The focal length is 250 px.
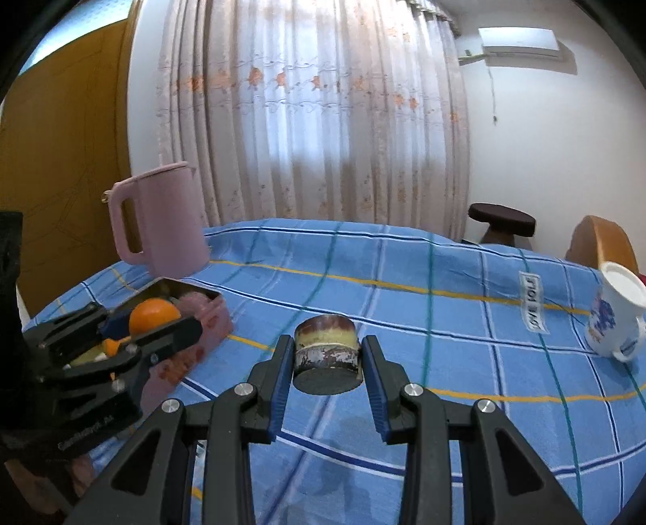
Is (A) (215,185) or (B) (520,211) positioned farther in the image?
(B) (520,211)

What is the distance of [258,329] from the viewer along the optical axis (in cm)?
27.7

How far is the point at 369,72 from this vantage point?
1.071 meters

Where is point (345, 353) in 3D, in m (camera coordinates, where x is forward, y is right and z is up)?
(0.106, 0.009, -0.033)

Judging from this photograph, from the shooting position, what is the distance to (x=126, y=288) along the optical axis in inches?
14.94

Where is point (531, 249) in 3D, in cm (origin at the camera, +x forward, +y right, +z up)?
(169.8, 191.6, 26.2)

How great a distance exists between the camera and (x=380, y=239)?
36.8 cm

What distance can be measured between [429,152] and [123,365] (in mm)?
2115

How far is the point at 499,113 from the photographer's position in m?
1.484

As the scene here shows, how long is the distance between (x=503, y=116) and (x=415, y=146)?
3.726 ft

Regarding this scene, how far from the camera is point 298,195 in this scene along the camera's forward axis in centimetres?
125.1

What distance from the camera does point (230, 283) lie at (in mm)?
379

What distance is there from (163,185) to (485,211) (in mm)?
2017

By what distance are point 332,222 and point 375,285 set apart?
0.152 metres

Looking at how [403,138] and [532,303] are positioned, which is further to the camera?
[403,138]

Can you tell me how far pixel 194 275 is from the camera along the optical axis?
0.420 m

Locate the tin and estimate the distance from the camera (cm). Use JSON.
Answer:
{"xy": [194, 296], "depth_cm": 25.6}

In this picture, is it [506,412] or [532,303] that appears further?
[532,303]
